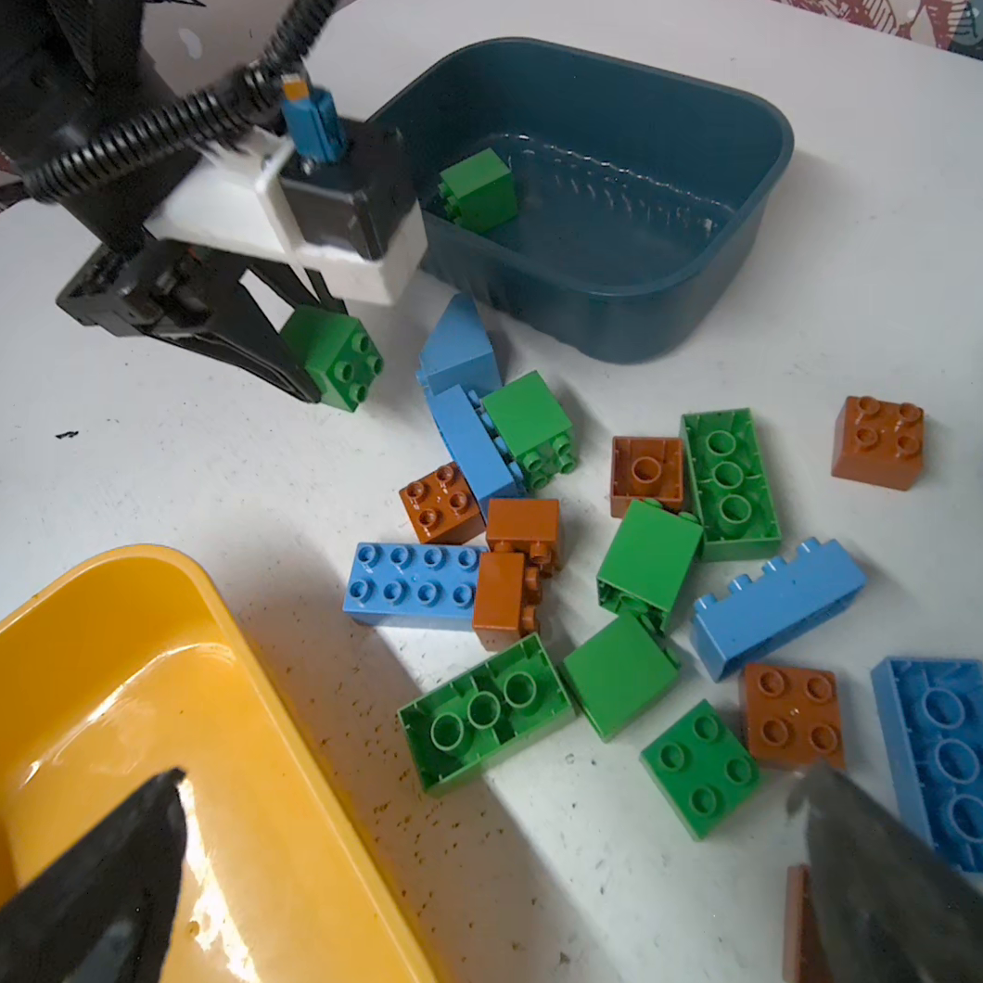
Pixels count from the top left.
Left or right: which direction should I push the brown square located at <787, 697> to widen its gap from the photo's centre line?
Right.

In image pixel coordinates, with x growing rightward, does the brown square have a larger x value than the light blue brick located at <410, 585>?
Yes.

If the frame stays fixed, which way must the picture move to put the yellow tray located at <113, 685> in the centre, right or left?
Right.

